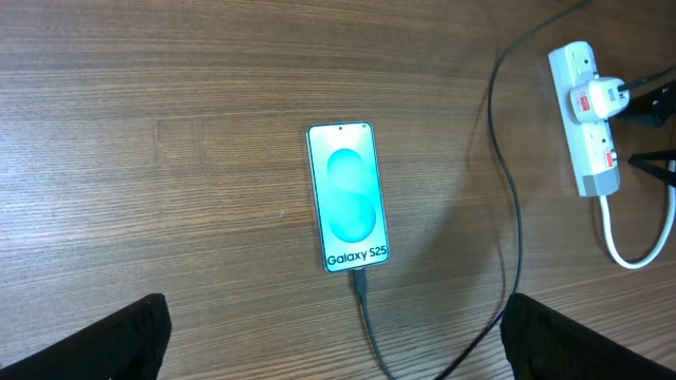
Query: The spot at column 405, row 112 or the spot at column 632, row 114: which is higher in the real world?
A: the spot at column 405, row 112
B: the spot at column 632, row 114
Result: B
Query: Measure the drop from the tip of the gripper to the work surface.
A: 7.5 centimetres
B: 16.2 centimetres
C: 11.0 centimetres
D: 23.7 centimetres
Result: D
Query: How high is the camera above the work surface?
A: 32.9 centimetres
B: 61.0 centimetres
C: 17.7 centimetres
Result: A
